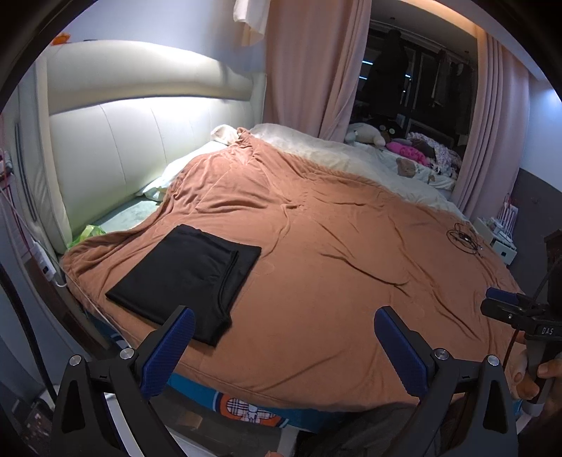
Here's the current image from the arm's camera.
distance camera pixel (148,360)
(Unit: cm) It's roughly 6.1 cm from the lens.
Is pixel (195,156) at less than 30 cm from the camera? No.
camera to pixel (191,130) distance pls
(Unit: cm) Pixel (191,130) sits about 84.8 cm away.
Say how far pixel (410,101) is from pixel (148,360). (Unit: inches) It comes to 109.1 in.
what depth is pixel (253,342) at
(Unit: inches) I'd estimate 13.4 in.
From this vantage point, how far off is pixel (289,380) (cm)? Close to 29.1 cm.
